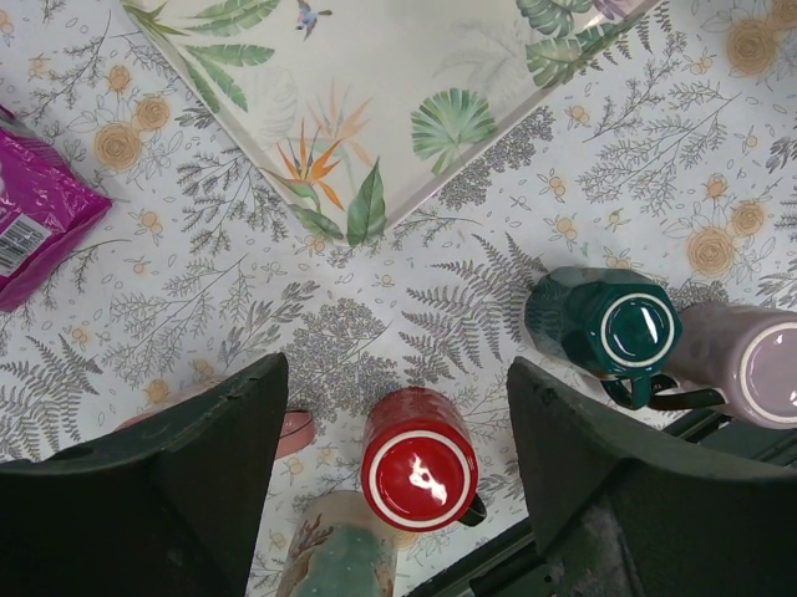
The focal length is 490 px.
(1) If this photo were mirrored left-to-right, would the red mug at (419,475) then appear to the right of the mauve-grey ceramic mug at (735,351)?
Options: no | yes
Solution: yes
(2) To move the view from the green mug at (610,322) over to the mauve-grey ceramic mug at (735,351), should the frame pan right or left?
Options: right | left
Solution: right
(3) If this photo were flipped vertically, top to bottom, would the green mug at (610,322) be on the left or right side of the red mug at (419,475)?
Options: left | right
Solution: right
